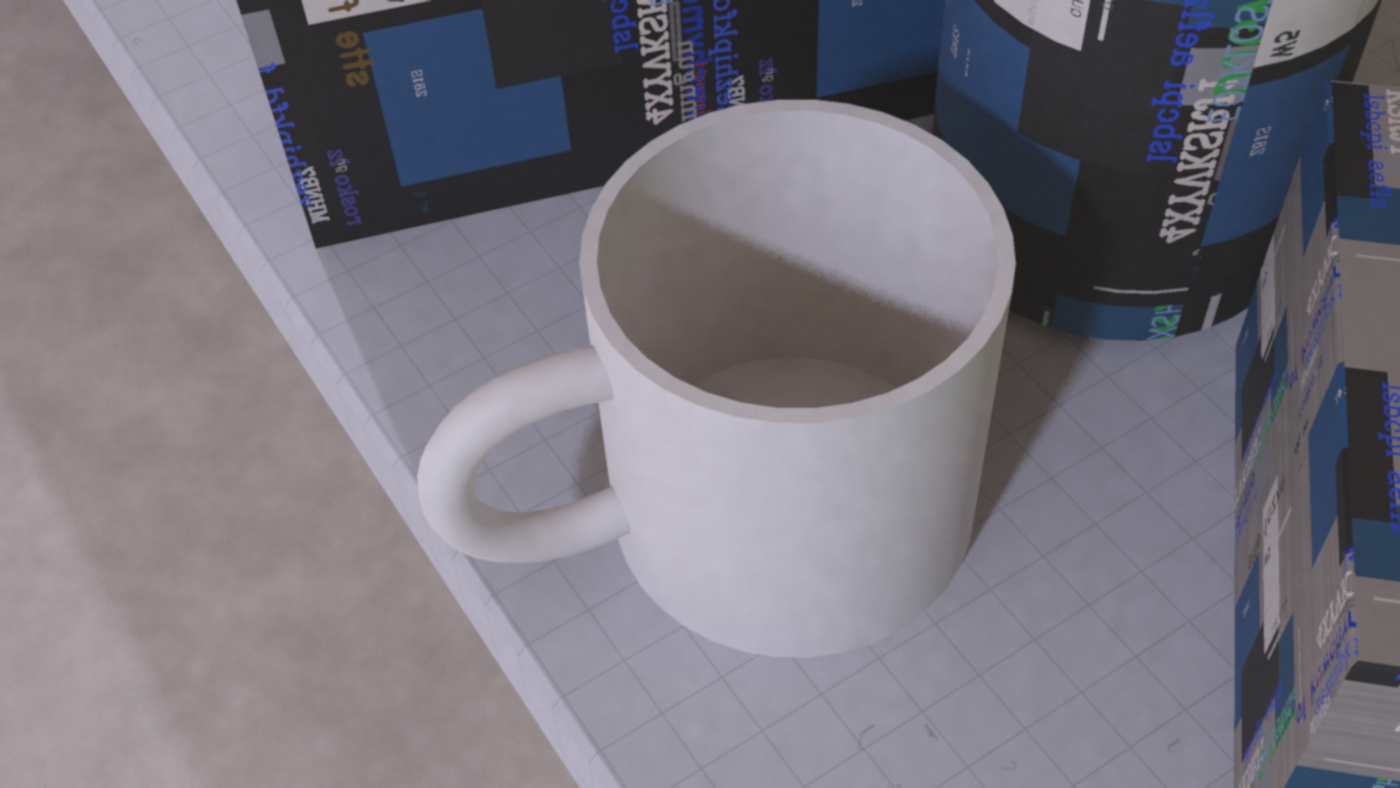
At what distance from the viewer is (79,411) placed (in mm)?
1208

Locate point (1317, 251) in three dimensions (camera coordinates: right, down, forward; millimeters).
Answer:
(110, -25, 302)

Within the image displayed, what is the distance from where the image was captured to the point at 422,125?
1.260 ft

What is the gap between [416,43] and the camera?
1.200ft

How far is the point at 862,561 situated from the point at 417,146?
151 millimetres

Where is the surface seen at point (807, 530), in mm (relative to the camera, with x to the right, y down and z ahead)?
(19, 24, 298)

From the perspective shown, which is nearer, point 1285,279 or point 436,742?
point 1285,279

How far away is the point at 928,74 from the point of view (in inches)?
16.30

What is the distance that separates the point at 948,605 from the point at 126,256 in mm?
1085

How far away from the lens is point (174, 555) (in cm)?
113.1

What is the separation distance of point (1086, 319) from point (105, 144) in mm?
1168

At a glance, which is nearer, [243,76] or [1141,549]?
[1141,549]

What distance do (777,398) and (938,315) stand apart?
0.151 ft

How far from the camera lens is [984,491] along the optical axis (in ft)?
1.171

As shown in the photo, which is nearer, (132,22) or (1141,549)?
(1141,549)

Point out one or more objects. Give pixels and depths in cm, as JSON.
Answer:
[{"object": "mug", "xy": [776, 315], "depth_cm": 36.4}]

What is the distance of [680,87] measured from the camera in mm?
396

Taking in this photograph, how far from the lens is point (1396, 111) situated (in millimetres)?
308
